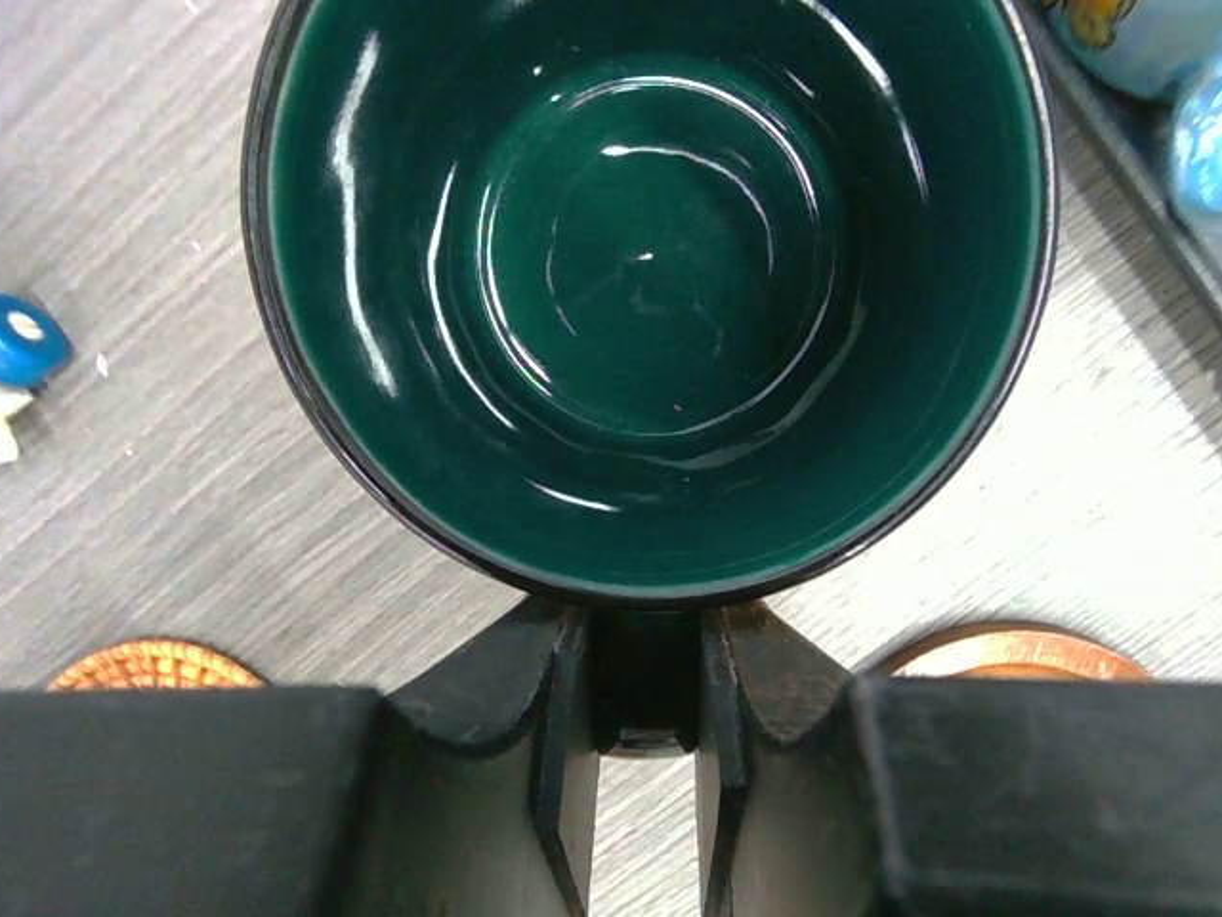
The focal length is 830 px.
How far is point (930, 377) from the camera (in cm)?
10.7
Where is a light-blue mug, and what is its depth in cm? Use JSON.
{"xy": [1207, 56], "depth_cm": 18.2}
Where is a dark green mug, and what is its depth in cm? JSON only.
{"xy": [650, 228], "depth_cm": 13.3}
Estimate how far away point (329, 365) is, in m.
0.100
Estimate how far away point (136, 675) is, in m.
0.257
